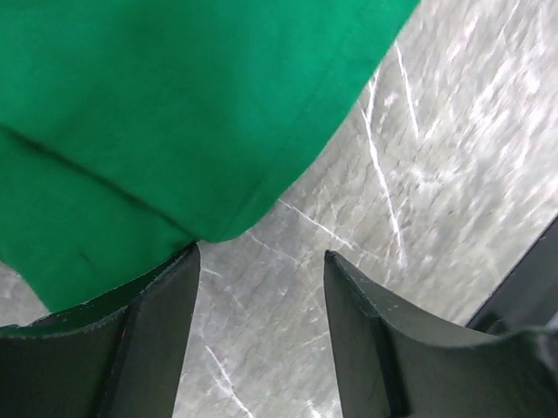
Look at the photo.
Let me know the depth of pixel x=267, y=272.
190 millimeters.
Pixel x=532, y=101 — depth?
240 millimeters.
How distant is pixel x=551, y=275 from pixel x=375, y=39?
317 millimeters.
Please estimate how far pixel x=184, y=263 lies from pixel x=434, y=353.
95 millimeters.
